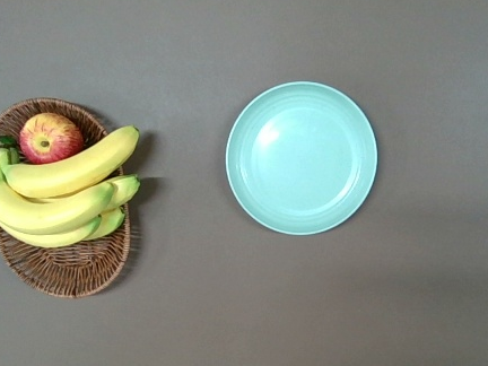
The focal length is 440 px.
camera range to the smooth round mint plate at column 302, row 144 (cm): 58.9
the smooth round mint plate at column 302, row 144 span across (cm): 19.8
